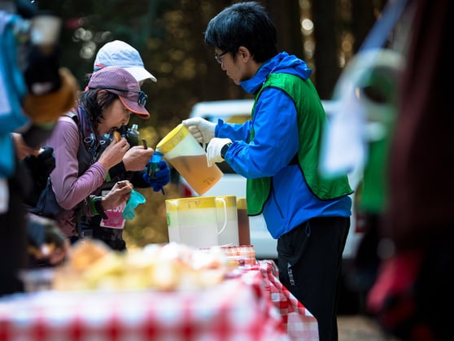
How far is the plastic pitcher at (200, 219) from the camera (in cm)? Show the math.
Opposite edges: (167, 222), (227, 222)
Real span ≈ 29.0 cm
Span in pixels = 227 − 167 = 60 px
Focal length ≈ 1600 px
Depth = focal length × real span / span in pixels = 1600 × 29.0 / 60 = 773.3 cm
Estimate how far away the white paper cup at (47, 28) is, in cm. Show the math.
Opposite edges: (30, 30), (60, 30)
Real span ≈ 8.3 cm
Span in pixels = 60 − 30 = 30 px
Depth = focal length × real span / span in pixels = 1600 × 8.3 / 30 = 442.7 cm
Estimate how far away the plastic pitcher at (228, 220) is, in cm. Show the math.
Opposite edges: (225, 195), (228, 245)
Real span ≈ 24.8 cm
Span in pixels = √((228 − 225)² + (245 − 195)²) = 50 px
Depth = focal length × real span / span in pixels = 1600 × 24.8 / 50 = 793.6 cm
